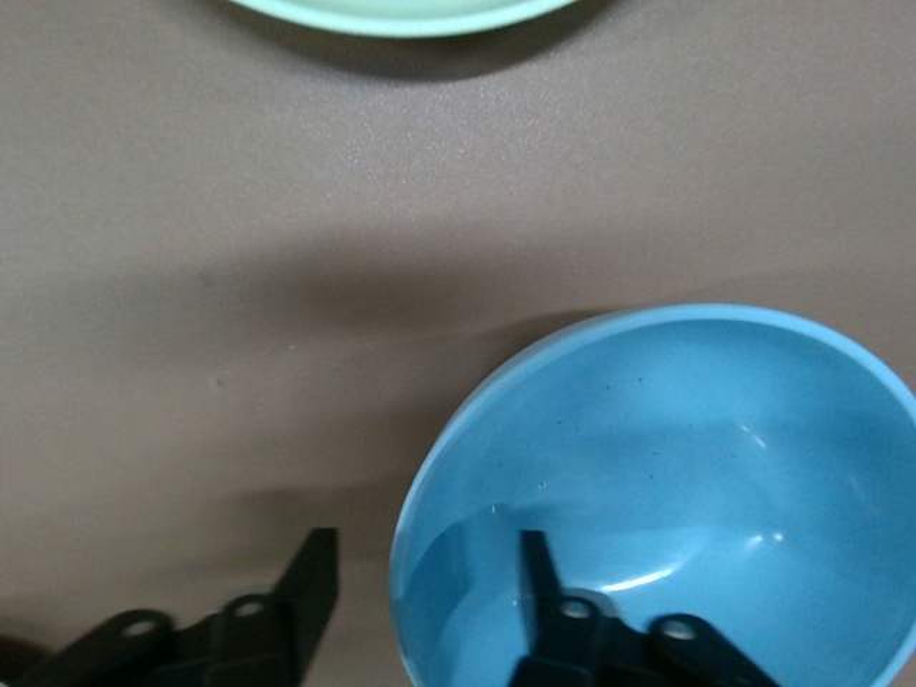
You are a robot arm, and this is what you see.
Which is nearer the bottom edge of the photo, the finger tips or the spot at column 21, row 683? the spot at column 21, row 683
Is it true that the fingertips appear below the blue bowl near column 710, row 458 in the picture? yes
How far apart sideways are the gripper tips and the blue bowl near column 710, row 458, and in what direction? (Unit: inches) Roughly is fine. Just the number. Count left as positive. -3
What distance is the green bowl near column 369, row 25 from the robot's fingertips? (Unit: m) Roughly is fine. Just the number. 0.14
